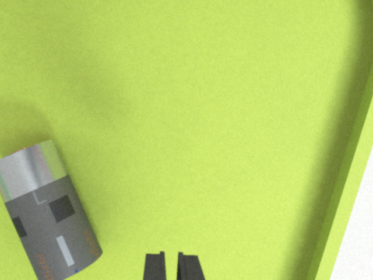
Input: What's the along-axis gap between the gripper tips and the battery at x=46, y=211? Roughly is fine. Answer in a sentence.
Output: Depth-wise, along the approach, the battery at x=46, y=211 lies in front of the fingers by 5 centimeters.
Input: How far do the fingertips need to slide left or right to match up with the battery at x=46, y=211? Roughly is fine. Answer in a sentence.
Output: The sideways correction needed to align the end effector with the battery at x=46, y=211 is 5 centimeters to the left.
